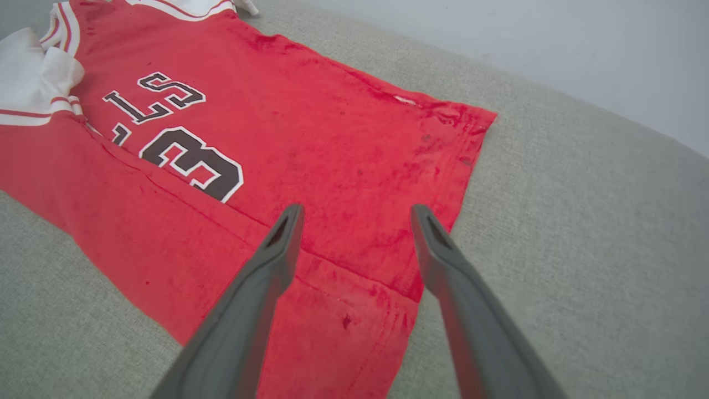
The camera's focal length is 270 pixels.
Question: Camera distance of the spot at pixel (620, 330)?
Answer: 16 cm

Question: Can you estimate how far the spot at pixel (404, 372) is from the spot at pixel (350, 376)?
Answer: 3 cm

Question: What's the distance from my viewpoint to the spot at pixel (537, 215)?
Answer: 20 cm

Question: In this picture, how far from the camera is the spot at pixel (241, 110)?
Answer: 23 cm

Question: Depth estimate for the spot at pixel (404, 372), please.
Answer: 15 cm

